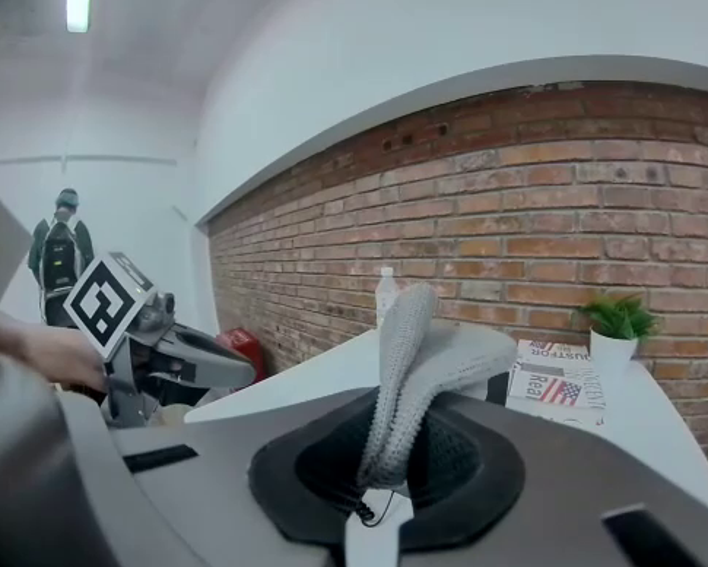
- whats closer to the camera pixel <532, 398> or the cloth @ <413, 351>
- Should be the cloth @ <413, 351>.
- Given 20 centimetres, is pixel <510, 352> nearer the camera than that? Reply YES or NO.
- YES
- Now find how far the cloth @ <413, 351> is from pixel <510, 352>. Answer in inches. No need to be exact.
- roughly 2 inches
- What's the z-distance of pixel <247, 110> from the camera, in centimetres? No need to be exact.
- About 107 centimetres from the camera.
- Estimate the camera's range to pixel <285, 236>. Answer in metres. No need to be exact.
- 1.13 metres or so.
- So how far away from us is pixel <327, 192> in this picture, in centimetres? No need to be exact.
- 88 centimetres.
